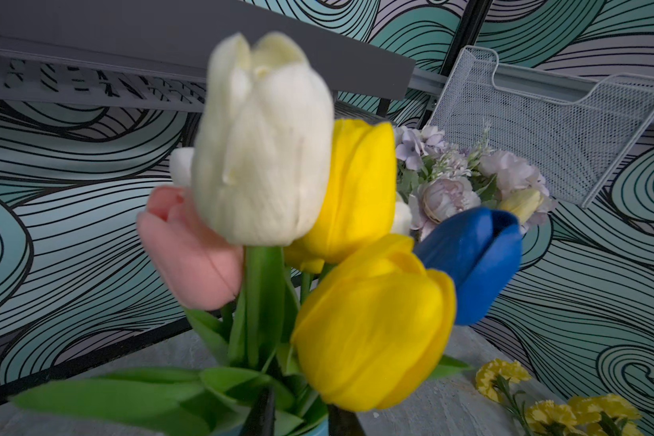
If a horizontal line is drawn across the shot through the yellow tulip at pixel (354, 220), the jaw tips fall below it.
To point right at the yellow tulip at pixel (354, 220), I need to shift 1 cm right and 6 cm up.
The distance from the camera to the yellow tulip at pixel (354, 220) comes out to 7 cm.
